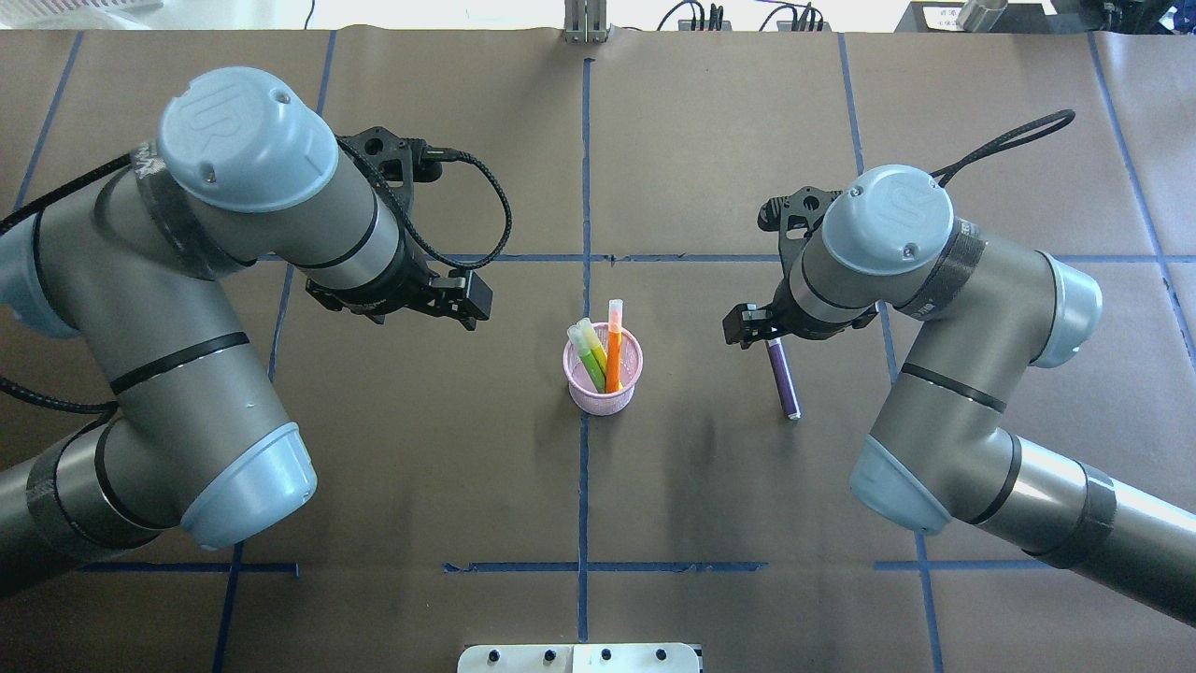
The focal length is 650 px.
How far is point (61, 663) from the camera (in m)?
0.71
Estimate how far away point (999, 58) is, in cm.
102.8
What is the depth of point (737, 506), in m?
0.79
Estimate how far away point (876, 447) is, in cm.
48.3
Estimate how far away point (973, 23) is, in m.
1.07
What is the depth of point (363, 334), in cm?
85.6
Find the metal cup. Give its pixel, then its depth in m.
(976, 16), 1.072 m
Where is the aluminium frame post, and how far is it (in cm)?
(585, 21), 99.2 cm
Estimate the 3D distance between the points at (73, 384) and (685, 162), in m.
0.86
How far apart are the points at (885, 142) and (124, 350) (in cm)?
96.7
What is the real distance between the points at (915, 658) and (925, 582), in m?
0.08
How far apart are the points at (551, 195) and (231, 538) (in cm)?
65.9
